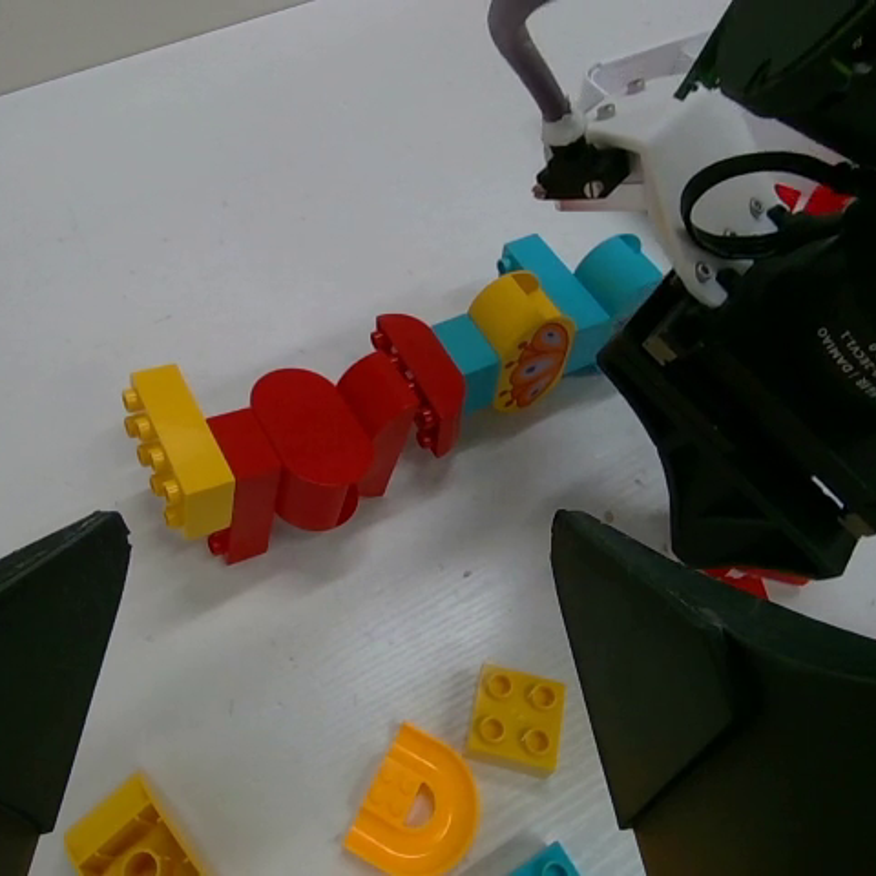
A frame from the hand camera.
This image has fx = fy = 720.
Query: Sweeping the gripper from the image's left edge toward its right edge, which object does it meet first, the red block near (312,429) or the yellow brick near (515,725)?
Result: the red block
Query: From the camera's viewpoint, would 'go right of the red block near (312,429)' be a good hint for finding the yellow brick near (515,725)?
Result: yes
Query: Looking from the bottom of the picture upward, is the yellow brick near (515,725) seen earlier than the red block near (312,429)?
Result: yes
